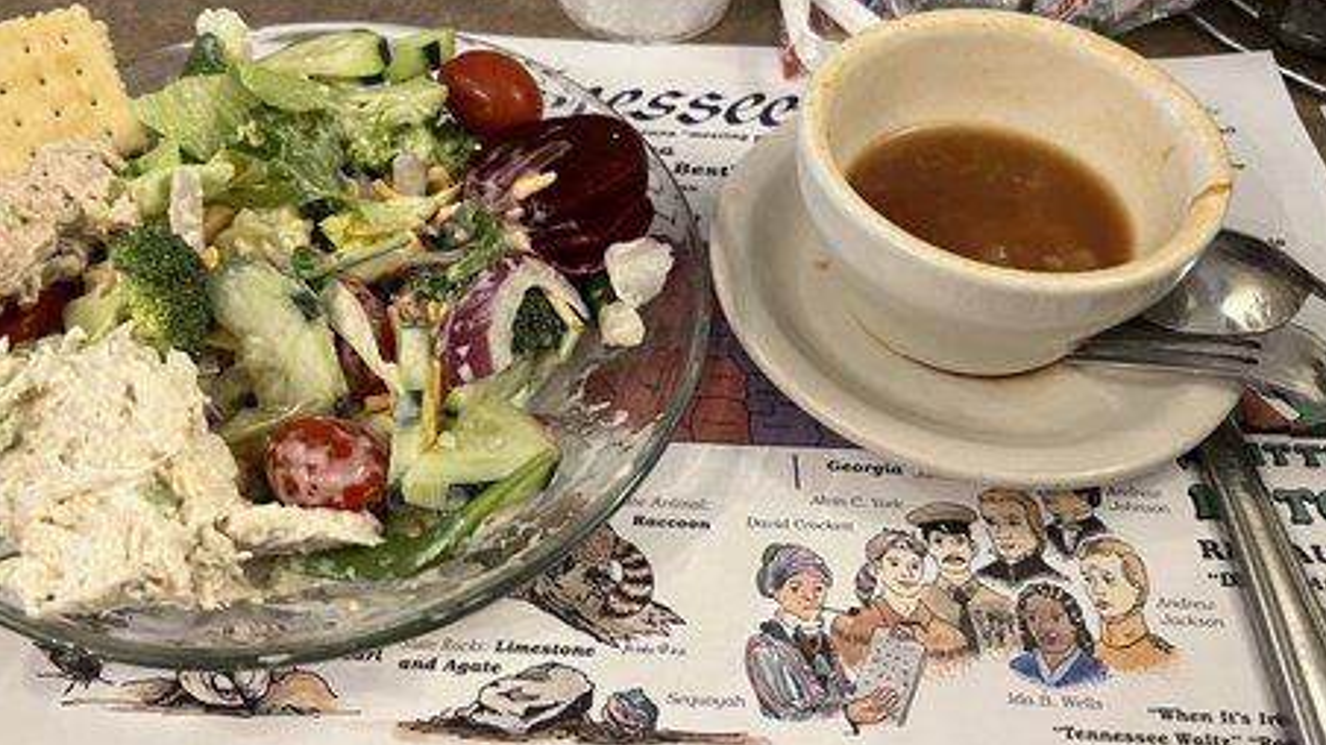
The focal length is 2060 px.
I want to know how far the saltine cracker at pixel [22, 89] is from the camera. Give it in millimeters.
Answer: Around 512 mm.
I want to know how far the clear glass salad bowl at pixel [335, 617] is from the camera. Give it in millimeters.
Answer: 435 mm, roughly.
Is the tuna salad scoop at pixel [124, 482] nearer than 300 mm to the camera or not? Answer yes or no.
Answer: No
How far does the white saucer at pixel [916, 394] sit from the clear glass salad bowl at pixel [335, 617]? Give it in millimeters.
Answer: Just about 152 mm.
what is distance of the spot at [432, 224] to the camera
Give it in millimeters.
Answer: About 506 mm.
